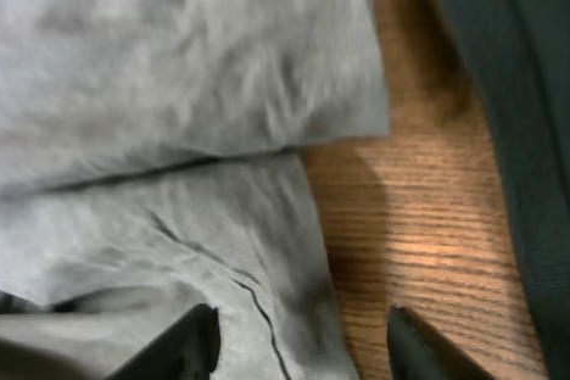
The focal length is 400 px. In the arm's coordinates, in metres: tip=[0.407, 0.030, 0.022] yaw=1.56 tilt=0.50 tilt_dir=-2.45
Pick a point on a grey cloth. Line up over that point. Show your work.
Grey cloth: at (118, 70)
Spot straight below the gripper: (336, 285)
Gap right in the image ≈ -0.084 m
Gap up in the image ≈ 0.072 m
Image right, in the arm's axes = (cos(yaw), sin(yaw)) = (cos(1.56), sin(1.56)) = (0.011, 1.000)
Image up, in the arm's axes = (-sin(yaw), cos(yaw)) = (-1.000, 0.011)
Move = gap right · image right + gap up · image up = -0.084 · (0.011, 1.000) + 0.072 · (-1.000, 0.011) = (-0.073, -0.083) m
Goal = tip + move = (0.407, 0.030) + (-0.073, -0.083) = (0.334, -0.053) m
Length of the move = √((-0.073)² + (-0.083)²) = 0.111 m
Lined up to begin with (within 0.02 m)? 0.111 ≥ 0.02, so no
